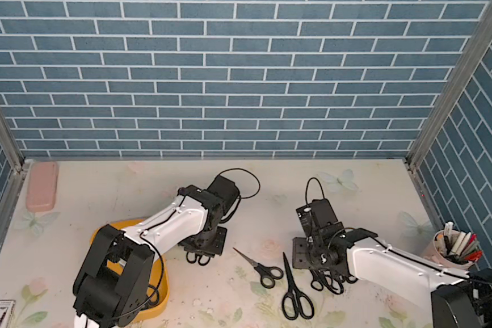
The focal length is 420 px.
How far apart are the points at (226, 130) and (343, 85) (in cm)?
33.2
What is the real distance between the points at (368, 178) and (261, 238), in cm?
39.7
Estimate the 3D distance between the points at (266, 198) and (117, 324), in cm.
66.1
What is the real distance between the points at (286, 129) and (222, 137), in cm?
18.6
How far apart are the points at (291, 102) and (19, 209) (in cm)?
78.3
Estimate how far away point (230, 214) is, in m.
0.90
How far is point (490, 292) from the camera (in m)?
0.49
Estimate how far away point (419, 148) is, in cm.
123.0
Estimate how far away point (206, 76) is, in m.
1.05
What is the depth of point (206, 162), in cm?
125.2
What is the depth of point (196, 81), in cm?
107.0
